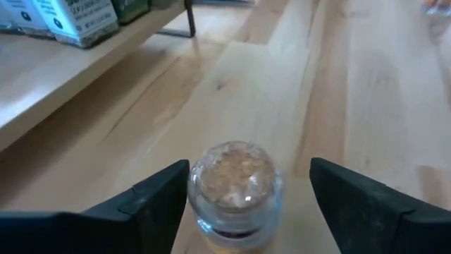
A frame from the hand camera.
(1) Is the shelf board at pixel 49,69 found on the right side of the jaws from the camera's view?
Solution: no
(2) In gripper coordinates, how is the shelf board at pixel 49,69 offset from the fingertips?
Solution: left: 0.144 m, up: 0.039 m, forward: 0.079 m
